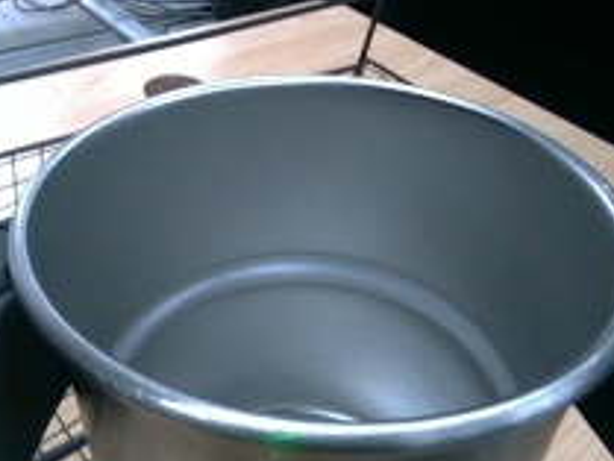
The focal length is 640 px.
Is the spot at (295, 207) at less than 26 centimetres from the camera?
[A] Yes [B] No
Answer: [A]
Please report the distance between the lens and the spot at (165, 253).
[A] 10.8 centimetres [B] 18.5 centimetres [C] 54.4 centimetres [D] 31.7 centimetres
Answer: [A]
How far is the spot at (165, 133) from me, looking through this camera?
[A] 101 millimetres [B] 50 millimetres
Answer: [A]
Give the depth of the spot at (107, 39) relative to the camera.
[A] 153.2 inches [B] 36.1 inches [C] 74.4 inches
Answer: [C]
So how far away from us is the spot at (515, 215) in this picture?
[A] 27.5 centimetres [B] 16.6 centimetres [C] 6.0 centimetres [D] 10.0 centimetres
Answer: [D]
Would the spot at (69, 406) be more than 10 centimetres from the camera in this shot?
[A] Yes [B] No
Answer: [A]
